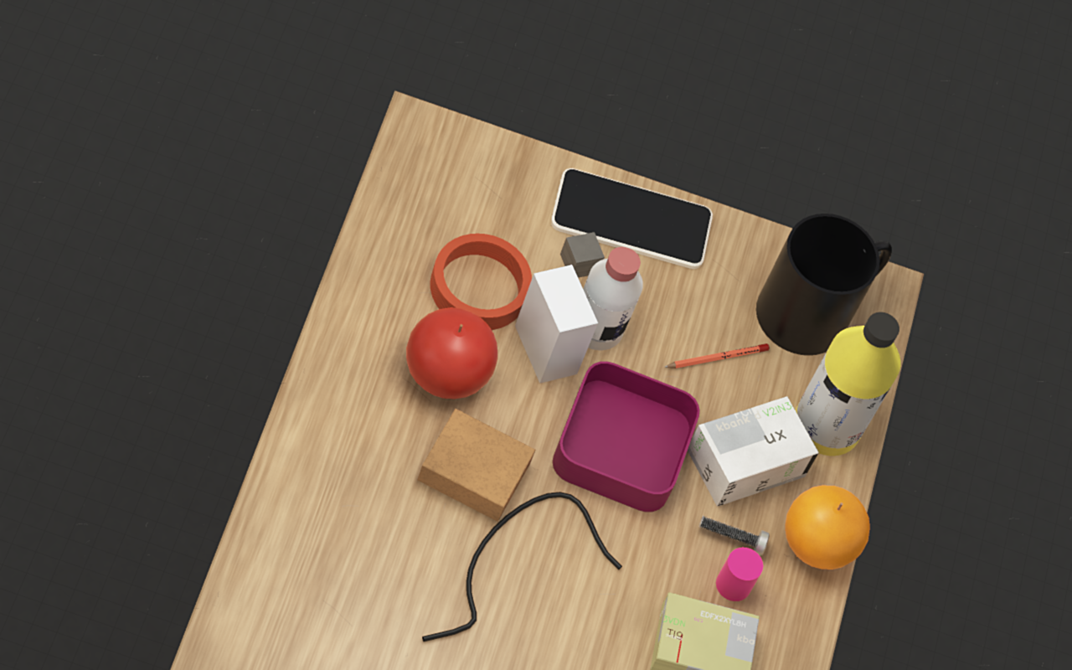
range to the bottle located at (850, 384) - 2.6 metres.
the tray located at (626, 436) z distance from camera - 2.6 metres.
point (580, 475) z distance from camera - 2.6 metres.
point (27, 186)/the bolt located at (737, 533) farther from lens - Point (27, 186).
